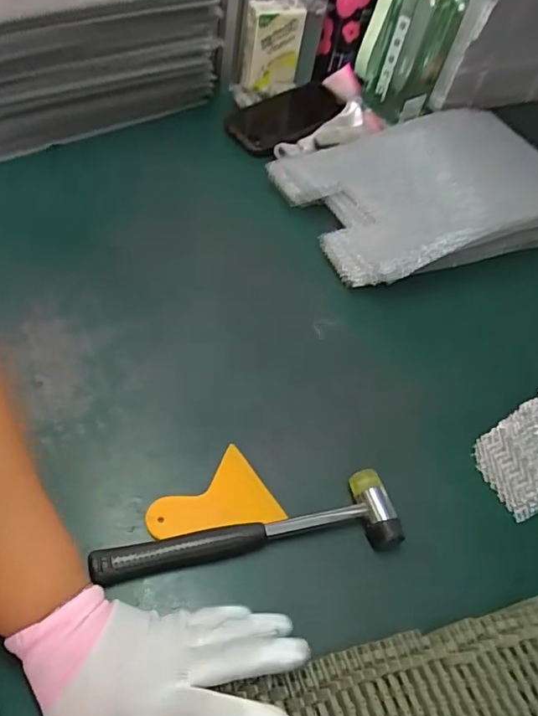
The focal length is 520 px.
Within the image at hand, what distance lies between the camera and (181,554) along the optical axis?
35.8 cm

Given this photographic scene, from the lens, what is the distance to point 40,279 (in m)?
0.640

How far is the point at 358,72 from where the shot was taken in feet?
2.515

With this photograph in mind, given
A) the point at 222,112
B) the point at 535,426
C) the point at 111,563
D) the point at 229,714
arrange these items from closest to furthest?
1. the point at 229,714
2. the point at 111,563
3. the point at 535,426
4. the point at 222,112

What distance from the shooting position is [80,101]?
2.157 ft

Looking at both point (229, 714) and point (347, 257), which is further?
point (347, 257)

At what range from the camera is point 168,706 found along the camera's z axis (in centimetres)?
25.4

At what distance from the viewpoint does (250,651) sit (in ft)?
0.919

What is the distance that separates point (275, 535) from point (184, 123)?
0.580 meters

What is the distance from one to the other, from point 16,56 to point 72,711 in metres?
0.641

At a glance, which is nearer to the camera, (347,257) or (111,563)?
(111,563)

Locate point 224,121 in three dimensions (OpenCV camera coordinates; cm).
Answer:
(-6.6, -29.8, 73.5)

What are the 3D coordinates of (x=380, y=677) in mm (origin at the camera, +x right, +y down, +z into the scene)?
(68, 197, 303)

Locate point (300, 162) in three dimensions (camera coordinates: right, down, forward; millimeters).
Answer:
(29, -218, 664)

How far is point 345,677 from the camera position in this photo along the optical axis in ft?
0.968

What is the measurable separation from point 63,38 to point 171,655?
633 mm

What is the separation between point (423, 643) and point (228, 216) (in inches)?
20.48

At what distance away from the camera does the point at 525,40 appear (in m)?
0.852

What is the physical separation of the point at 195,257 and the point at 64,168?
0.193 metres

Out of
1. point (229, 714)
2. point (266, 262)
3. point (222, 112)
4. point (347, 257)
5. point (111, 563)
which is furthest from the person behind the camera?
point (222, 112)

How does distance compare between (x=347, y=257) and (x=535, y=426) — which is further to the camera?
(x=347, y=257)

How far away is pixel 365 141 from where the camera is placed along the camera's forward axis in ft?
2.216

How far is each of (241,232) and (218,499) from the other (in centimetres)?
36.8
